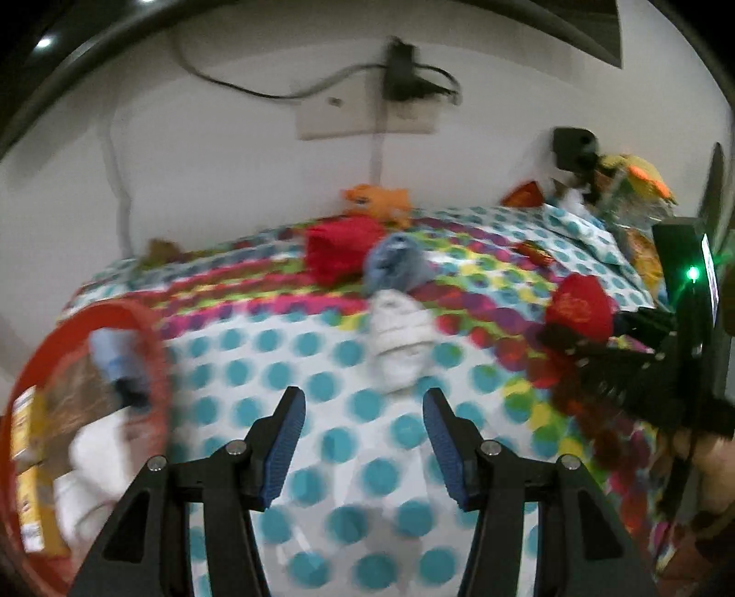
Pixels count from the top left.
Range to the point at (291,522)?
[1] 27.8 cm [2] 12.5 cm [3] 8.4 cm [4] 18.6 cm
[2]
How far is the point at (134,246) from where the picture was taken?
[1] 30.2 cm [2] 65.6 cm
[1]
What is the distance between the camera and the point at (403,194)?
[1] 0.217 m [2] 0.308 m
[2]
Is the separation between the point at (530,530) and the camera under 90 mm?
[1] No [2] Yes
[1]
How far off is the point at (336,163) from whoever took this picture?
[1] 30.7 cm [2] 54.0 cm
[1]
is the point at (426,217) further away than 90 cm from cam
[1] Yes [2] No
[2]
